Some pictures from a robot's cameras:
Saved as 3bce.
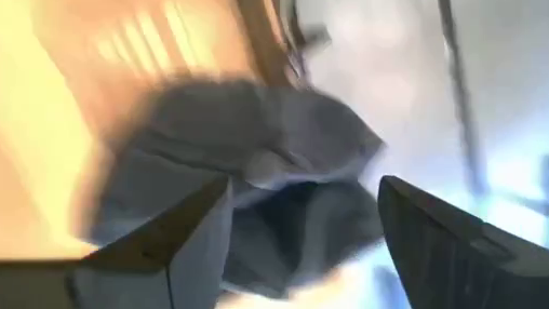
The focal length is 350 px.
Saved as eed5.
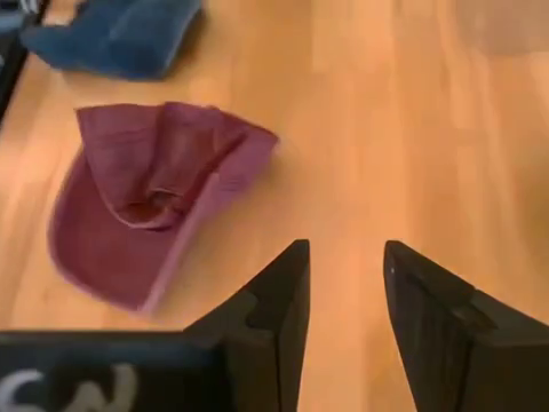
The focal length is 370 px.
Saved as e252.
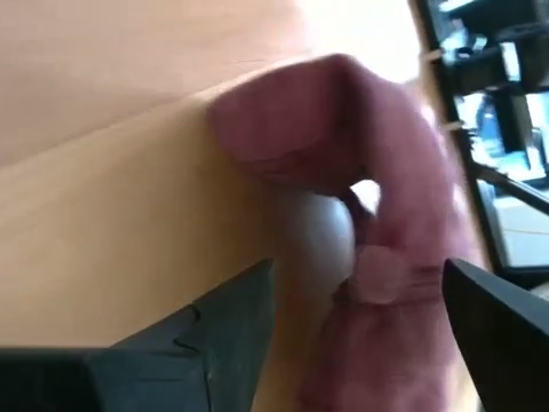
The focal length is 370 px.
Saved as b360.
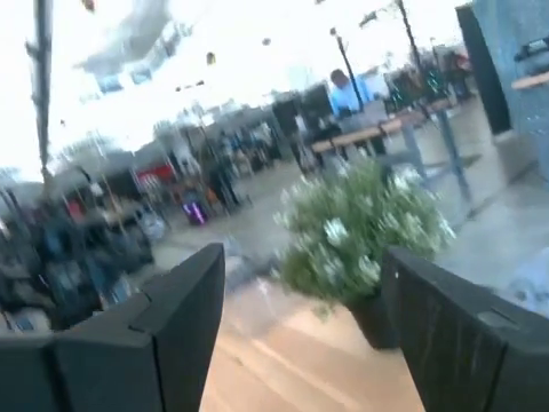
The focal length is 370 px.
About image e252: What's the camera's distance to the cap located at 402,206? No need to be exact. 137 millimeters
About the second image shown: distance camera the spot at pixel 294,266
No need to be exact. 87 millimeters
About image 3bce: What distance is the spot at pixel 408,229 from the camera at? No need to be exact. 88 millimeters
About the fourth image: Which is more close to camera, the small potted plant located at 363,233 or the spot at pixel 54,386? the spot at pixel 54,386
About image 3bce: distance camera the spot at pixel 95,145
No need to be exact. 311 millimeters
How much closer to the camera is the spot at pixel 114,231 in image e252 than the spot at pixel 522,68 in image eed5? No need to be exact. 236 millimeters
